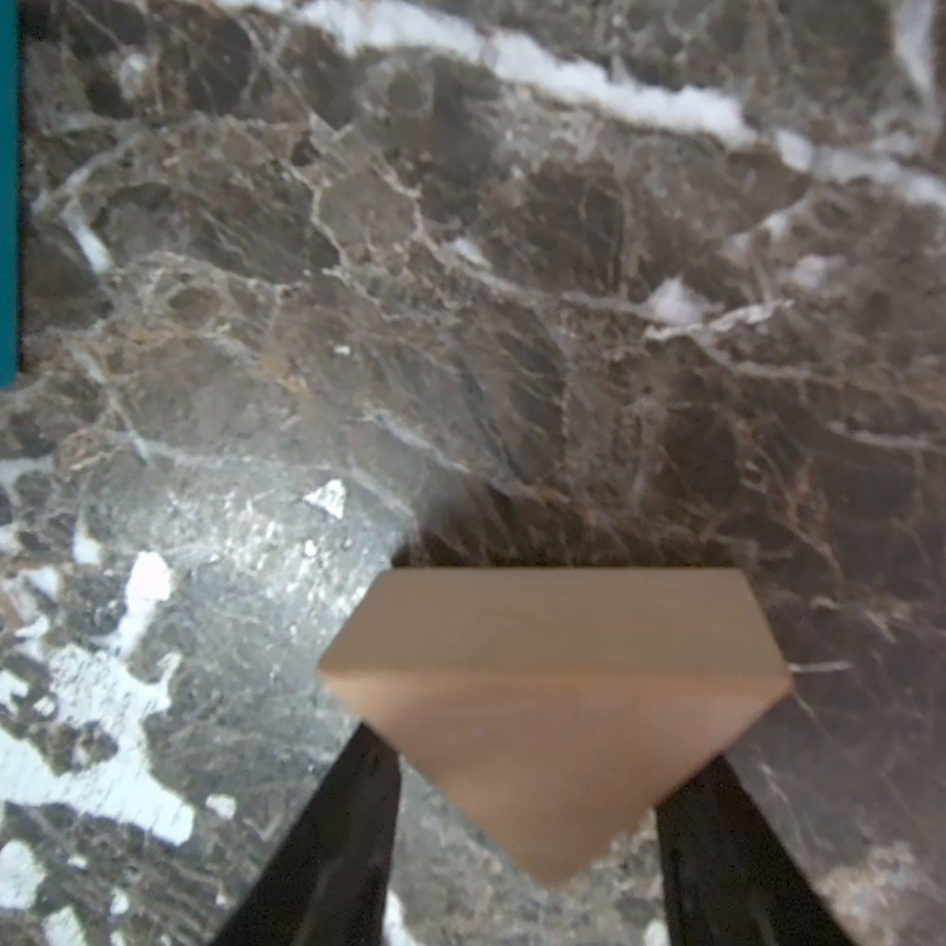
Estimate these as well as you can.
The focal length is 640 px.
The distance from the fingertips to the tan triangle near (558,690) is 25 mm.
